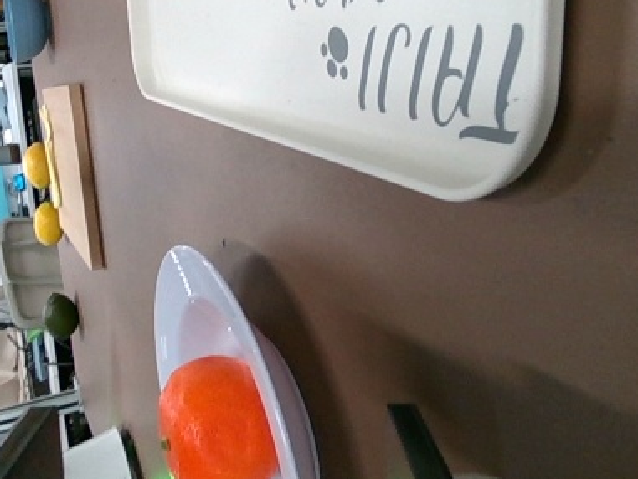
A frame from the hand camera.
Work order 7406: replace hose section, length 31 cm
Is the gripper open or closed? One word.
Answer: Unclear
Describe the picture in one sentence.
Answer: A sideways view of a brown tabletop shows an orange fruit in a white bowl, a white tray with grey lettering and a paw print, and a wooden board with yellow fruit near it in the background.
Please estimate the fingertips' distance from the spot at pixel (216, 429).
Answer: It measures 16.5 cm.
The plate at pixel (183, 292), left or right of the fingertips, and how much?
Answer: Best guess: 3.6 cm to the left.
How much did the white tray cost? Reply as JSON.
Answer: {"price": null, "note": "can't tell from the photo"}
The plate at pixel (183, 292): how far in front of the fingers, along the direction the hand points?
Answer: That'd be 22.2 cm.
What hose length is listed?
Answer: 31 cm
